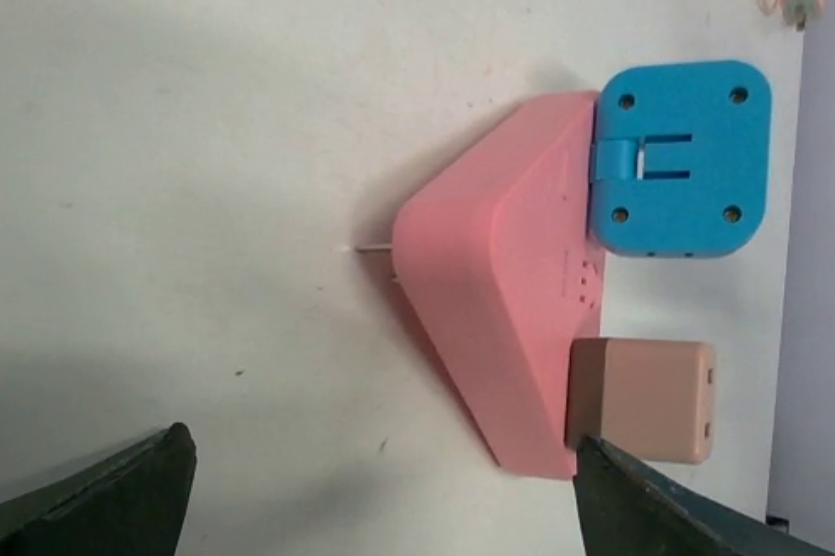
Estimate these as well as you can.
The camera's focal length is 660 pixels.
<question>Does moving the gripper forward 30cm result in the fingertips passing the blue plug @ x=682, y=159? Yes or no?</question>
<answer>yes</answer>
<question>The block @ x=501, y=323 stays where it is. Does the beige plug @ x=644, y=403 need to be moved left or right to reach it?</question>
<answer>left</answer>
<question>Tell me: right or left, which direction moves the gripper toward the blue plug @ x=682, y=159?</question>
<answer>right</answer>
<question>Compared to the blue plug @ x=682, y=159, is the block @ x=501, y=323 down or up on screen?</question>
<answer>down</answer>
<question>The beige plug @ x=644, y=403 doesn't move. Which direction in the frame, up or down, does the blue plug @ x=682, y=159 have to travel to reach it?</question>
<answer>down</answer>
